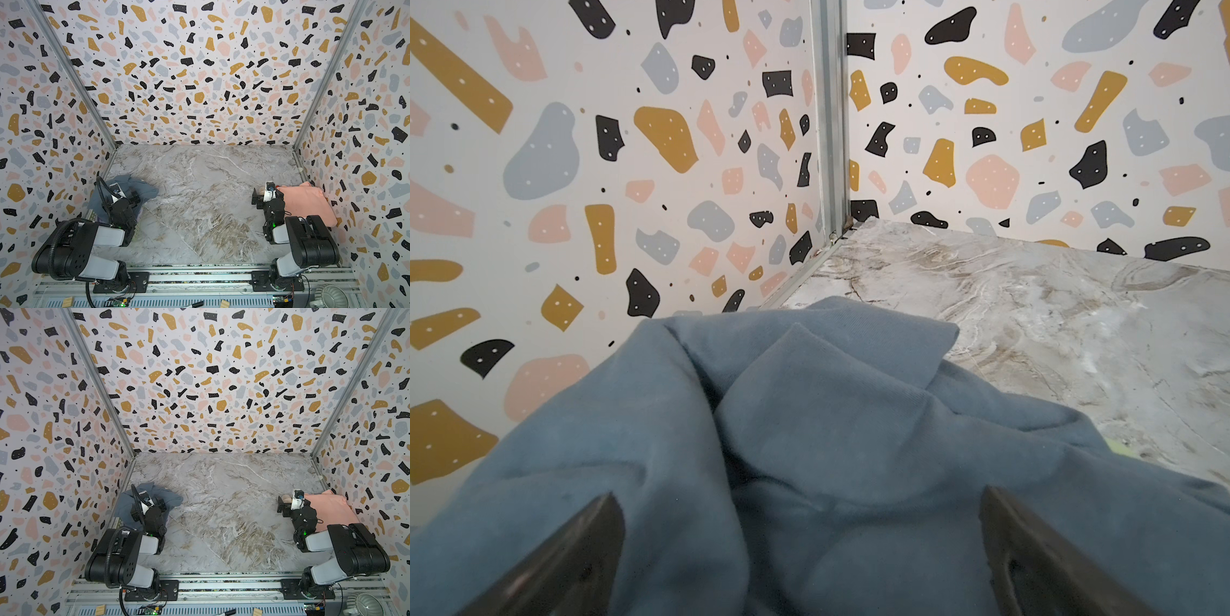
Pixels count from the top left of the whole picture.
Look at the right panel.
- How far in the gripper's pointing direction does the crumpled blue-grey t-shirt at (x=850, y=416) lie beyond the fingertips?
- Around 0.051 metres
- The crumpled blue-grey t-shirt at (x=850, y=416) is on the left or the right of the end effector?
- Right
